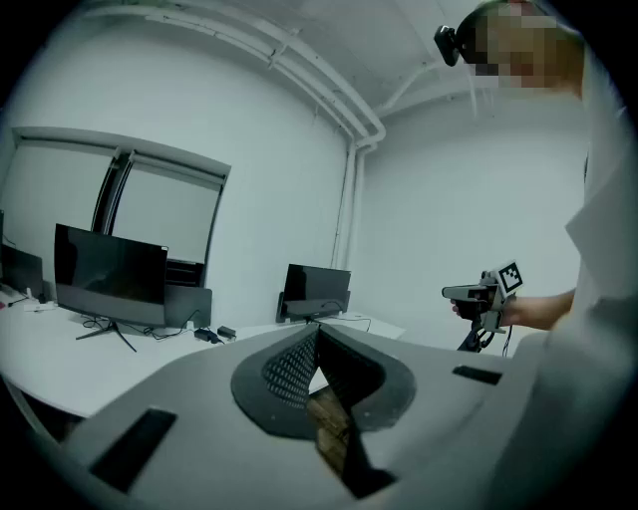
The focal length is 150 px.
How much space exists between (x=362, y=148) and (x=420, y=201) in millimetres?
1086

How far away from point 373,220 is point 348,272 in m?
0.74

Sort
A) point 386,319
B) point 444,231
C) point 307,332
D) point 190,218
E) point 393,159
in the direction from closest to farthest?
1. point 307,332
2. point 190,218
3. point 444,231
4. point 386,319
5. point 393,159

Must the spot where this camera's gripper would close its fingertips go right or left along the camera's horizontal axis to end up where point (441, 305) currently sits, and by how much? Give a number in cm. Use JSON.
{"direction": "right", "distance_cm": 105.9}

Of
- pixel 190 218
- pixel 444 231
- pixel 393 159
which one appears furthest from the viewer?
pixel 393 159

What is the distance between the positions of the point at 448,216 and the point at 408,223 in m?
0.39

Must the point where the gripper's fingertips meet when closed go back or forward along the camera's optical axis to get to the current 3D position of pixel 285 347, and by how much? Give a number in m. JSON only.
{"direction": "back", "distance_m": 0.038}

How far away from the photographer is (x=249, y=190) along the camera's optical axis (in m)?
0.95

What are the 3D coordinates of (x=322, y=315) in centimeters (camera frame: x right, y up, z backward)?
(2.9, -55.3, -126.5)

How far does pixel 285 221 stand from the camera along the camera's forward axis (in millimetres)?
1166

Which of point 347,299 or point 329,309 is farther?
point 347,299

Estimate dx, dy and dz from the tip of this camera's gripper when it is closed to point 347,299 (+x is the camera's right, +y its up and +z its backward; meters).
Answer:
(0.261, -0.393, -1.275)

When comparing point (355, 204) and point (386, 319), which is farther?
point (355, 204)

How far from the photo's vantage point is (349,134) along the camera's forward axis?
154.1 centimetres

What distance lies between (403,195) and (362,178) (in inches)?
23.00

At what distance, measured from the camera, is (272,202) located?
3.536ft

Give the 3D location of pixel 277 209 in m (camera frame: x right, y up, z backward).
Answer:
(-0.320, 0.332, -1.110)

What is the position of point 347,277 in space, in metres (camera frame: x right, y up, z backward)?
(0.244, -0.215, -1.280)

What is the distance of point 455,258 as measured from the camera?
1046 millimetres

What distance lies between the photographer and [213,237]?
0.79 meters

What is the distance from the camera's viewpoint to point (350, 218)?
1.65 metres

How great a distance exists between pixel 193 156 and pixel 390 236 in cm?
178.3

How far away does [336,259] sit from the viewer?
4.953ft

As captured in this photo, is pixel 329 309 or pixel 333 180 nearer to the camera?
pixel 329 309

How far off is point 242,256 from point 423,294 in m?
1.52

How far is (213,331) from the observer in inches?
28.35

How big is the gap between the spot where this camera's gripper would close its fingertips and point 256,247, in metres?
1.01
